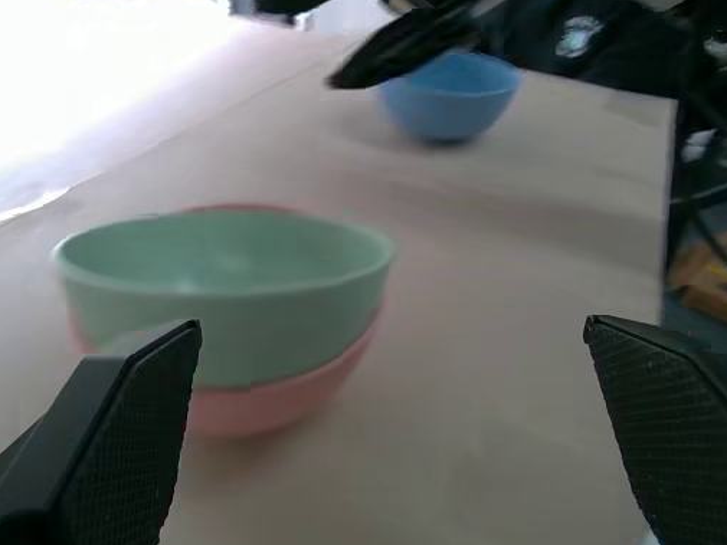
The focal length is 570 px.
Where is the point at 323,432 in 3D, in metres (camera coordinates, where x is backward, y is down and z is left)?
(-0.224, 0.064, 0.016)

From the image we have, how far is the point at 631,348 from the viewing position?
8.8 cm

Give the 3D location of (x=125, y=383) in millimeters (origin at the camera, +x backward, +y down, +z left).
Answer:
(-71, 14, 30)

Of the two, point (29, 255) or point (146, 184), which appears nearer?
point (29, 255)

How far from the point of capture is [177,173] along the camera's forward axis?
0.411 m

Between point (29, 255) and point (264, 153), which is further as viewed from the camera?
point (264, 153)

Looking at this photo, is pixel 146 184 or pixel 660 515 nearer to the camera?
pixel 660 515

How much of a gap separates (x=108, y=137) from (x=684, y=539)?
1.560 feet

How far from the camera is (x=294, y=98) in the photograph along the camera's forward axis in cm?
54.7

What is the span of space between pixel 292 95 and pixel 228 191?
199 mm

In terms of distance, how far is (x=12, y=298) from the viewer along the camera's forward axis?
0.285 m

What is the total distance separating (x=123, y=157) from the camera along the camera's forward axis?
0.427 meters

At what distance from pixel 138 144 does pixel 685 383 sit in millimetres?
449

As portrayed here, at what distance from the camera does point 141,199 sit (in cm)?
37.8

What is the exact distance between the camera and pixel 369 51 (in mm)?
293

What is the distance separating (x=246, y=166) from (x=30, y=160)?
16.0 cm

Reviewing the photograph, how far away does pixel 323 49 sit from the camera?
0.696m

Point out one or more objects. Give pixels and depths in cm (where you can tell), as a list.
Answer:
- pink bowl (271, 394): 19.9 cm
- blue bowl (446, 95)
